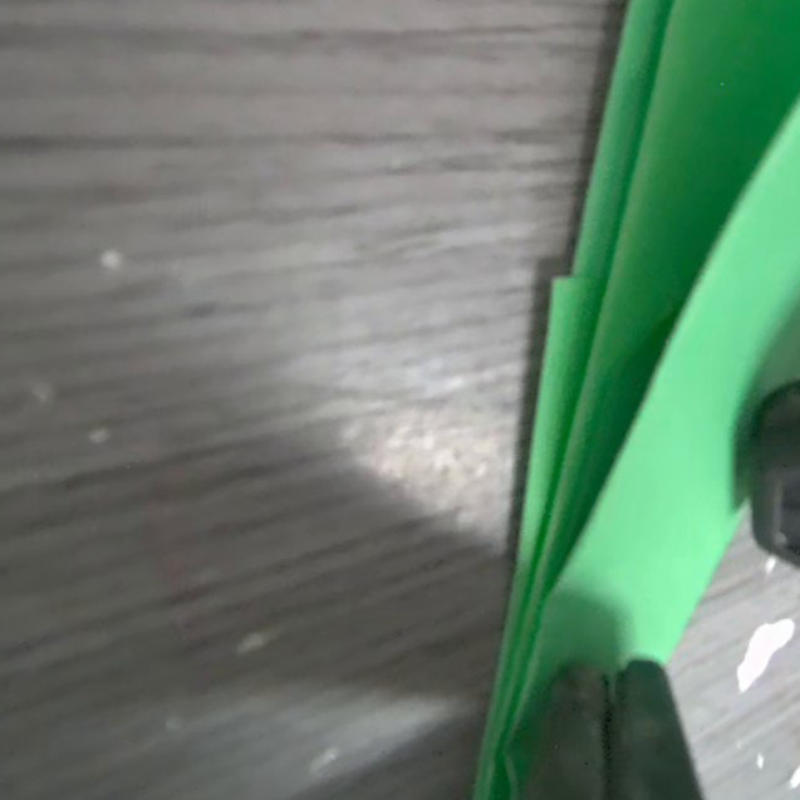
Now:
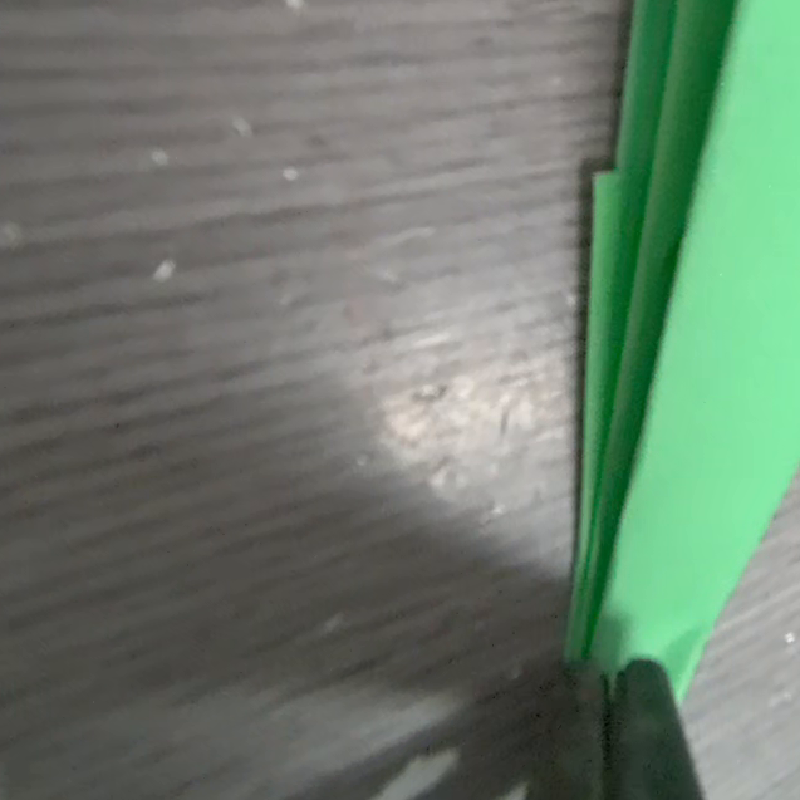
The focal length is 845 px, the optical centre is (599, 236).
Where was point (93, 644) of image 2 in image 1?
out of view
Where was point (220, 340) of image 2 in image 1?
[8, 615]
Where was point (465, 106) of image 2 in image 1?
[305, 349]
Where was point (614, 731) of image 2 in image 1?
on the gripper
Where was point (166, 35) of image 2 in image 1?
out of view
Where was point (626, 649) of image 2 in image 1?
on the gripper
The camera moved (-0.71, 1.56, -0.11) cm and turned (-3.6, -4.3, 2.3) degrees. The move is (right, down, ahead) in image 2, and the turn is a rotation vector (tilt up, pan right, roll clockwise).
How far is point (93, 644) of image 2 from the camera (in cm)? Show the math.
In image 1: out of view, so can't triangulate
Estimated depth ≈ 6.7 cm
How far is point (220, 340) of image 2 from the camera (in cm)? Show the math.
In image 1: (8, 615)
Lens distortion: small, but non-square pixels can throw off triangulation
Estimated depth ≈ 6.7 cm
